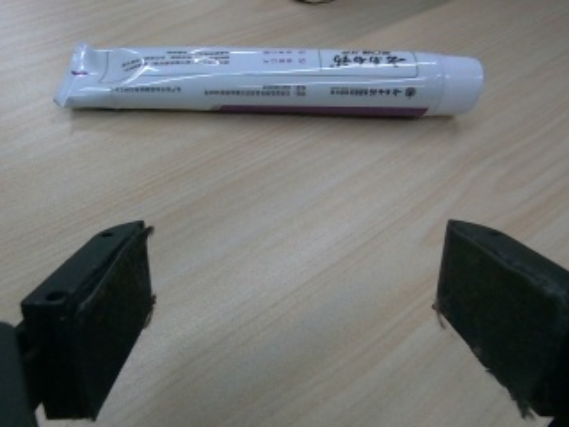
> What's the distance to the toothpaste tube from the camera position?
17.7 centimeters
